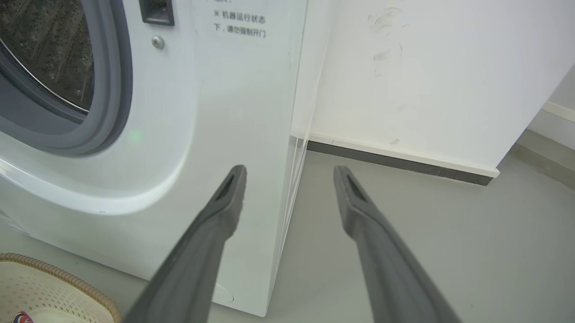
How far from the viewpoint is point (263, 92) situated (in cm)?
13.8

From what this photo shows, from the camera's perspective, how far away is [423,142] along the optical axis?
2.436 ft

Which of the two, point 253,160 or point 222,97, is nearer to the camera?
point 222,97

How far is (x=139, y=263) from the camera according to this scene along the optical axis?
1.205 ft

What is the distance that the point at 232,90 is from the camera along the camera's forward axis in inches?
5.56

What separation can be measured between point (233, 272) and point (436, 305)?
0.30m

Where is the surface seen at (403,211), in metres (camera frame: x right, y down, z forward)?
(0.355, 0.156, 0.658)

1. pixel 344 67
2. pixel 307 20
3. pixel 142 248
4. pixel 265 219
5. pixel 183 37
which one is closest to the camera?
pixel 307 20

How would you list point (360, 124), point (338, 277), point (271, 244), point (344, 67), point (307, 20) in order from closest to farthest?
1. point (307, 20)
2. point (271, 244)
3. point (338, 277)
4. point (344, 67)
5. point (360, 124)

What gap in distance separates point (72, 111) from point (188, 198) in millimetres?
275

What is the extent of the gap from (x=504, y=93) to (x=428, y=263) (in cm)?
53.4

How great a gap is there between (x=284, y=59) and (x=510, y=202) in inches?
39.41

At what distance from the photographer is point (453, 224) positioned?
0.63 metres

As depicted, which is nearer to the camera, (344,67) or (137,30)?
(137,30)

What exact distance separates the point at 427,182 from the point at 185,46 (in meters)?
0.86

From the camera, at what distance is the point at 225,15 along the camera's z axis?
116mm

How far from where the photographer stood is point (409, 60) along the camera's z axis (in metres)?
0.62

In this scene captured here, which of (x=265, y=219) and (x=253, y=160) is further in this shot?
(x=265, y=219)

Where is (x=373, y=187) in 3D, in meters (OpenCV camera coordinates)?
(0.292, 0.092, 0.729)

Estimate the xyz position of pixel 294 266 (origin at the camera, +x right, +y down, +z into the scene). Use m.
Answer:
(0.019, 0.242, 0.497)

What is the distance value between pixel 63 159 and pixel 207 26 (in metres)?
0.29

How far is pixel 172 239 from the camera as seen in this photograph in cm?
28.1

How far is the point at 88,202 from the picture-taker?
29.3 centimetres
